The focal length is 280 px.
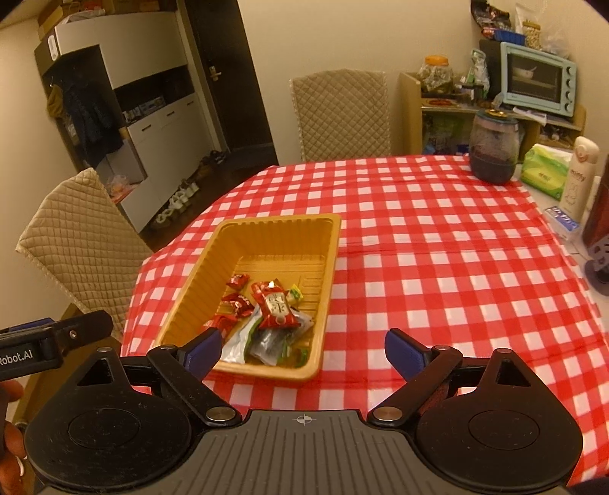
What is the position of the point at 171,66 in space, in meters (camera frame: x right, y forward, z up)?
(-1.365, 2.171, 2.032)

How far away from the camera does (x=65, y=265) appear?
674 millimetres

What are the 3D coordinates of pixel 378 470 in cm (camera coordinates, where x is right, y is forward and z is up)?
(1.3, 4.0, -3.7)

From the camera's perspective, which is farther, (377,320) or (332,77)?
(332,77)

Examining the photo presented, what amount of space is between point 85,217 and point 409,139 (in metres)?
1.421

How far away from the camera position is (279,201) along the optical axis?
2.103ft

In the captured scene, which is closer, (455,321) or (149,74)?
(455,321)

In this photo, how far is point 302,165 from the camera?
76.4 centimetres

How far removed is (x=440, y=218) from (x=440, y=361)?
486mm

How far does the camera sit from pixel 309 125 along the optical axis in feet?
3.958

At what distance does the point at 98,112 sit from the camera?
153.6 cm

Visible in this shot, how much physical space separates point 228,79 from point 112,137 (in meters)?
1.583

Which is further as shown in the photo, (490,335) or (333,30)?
(333,30)

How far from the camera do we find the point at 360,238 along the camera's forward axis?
0.493 meters

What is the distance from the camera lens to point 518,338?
0.955 ft

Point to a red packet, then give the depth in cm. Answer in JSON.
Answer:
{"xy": [274, 305], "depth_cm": 35.1}

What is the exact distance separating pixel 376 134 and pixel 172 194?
2.022 meters

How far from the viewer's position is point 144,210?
2.097m
